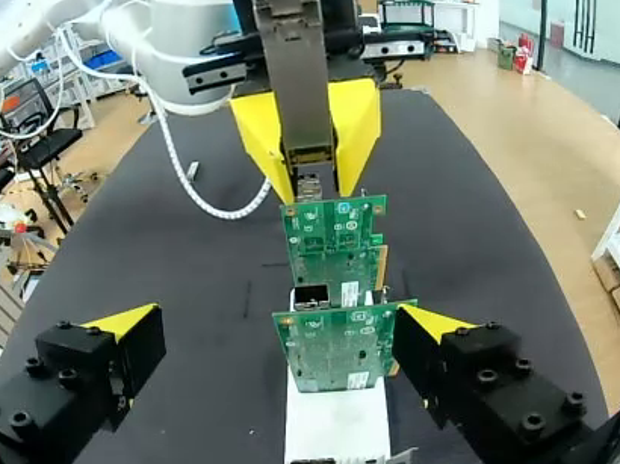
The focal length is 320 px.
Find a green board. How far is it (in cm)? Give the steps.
Location: (334, 247)
Edges: (289, 251), (386, 251)
Size in the image = 386 − 289 = 97 px
Physical size ≈ 6.8 cm
Distance from the camera = focal length × physical size / size in the image = 320 × 6.8 / 97 = 22.4 cm
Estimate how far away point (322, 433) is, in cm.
19.4
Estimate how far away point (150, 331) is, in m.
0.09
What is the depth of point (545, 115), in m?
1.98
